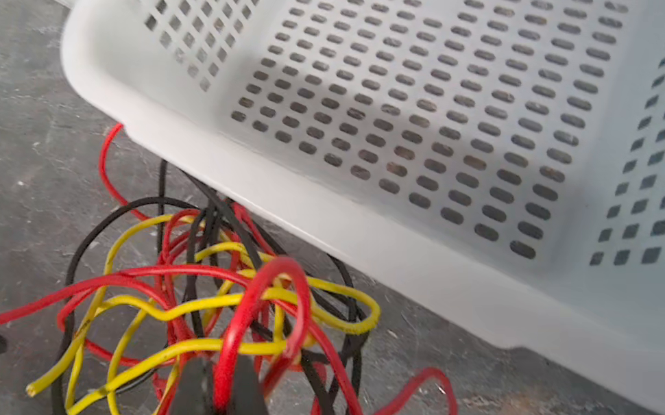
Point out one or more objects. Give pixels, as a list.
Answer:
- cables (199, 305)

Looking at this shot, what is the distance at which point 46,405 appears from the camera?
0.802ft

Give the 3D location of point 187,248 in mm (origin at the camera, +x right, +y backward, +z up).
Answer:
(-75, -231, -19)

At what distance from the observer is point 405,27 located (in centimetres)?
28.6

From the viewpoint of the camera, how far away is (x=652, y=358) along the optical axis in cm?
14.1

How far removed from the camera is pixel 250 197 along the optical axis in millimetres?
156

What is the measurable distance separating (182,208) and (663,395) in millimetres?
212

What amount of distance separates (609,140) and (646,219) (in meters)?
0.058

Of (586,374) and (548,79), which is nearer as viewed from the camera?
(586,374)

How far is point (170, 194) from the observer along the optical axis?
0.892ft

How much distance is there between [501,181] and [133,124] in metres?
0.182

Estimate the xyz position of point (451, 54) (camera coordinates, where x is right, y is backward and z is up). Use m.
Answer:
(0.064, -0.278, 0.083)

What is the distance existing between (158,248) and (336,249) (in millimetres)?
151

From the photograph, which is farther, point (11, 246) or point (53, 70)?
point (53, 70)

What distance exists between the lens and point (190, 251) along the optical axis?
231 millimetres

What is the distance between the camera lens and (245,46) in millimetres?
285

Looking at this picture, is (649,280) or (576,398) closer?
(649,280)

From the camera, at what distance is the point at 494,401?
23.8 cm
